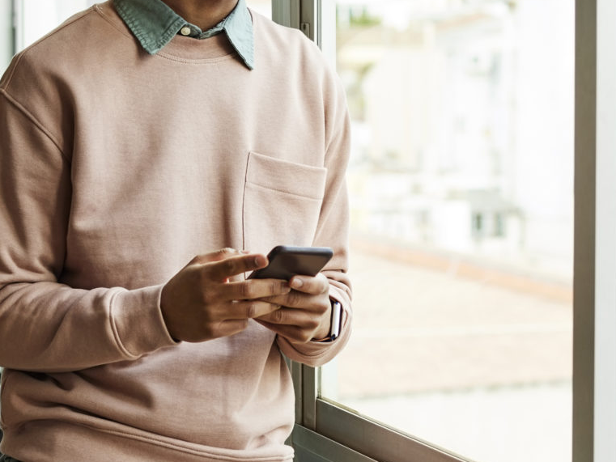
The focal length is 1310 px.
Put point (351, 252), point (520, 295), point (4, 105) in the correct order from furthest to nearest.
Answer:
point (351, 252), point (520, 295), point (4, 105)

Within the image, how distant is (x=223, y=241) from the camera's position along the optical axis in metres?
1.66

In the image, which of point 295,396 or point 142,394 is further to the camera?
point 295,396

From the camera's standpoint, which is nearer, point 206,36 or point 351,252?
point 206,36

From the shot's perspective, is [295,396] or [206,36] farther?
[295,396]

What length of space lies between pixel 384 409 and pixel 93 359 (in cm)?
73

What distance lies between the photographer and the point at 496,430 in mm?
1914

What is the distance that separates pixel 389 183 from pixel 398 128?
10cm

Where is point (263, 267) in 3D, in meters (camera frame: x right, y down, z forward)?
(-0.05, 0.04, 1.44)

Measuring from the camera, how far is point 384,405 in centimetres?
216

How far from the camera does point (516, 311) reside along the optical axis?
191 cm

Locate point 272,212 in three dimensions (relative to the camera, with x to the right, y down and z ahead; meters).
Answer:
(-0.04, -0.02, 1.67)

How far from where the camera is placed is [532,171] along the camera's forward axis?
5.99 ft

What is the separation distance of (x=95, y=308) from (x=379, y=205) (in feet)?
2.71

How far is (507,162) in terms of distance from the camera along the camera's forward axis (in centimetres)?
189

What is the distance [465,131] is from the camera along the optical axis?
2023 mm

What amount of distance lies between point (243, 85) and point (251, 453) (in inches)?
17.9

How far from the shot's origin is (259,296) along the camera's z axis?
56.7 inches

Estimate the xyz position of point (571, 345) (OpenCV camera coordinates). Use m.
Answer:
(0.33, 0.15, 1.66)

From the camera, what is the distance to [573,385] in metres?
1.63

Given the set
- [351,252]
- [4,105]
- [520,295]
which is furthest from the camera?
[351,252]

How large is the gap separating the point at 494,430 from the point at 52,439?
646 mm

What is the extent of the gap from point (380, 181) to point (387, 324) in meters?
0.24
